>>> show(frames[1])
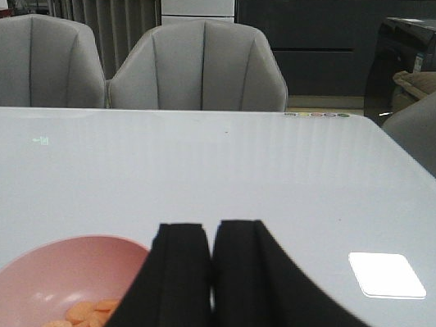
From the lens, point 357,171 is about 62.9 centimeters away.
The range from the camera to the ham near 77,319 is 33.7 centimeters.
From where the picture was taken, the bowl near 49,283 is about 34.8 centimeters away.
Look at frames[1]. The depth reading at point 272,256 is 9.3 centimeters.
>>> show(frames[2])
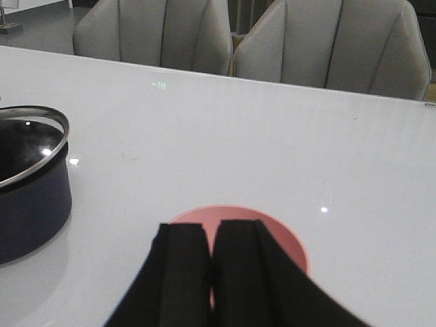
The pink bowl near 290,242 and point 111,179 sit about 27.1 centimeters from each other.
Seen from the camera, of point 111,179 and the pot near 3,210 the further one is point 111,179.
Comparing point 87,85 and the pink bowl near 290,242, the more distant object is point 87,85.
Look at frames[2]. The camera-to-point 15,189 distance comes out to 36.7 centimeters.
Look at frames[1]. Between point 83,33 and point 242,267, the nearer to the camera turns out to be point 242,267.
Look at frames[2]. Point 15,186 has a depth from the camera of 37.2 centimeters.
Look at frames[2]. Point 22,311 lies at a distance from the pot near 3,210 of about 9.2 centimeters.
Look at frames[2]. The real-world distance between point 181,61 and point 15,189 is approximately 89.9 centimeters.
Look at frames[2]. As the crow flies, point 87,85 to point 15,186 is 50.1 centimeters.
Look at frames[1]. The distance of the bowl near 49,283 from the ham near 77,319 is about 3.9 centimeters.
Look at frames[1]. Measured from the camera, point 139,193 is 54.7 centimeters away.
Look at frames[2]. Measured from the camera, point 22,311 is 36.1 centimeters away.
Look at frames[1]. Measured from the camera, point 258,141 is 72.4 centimeters away.
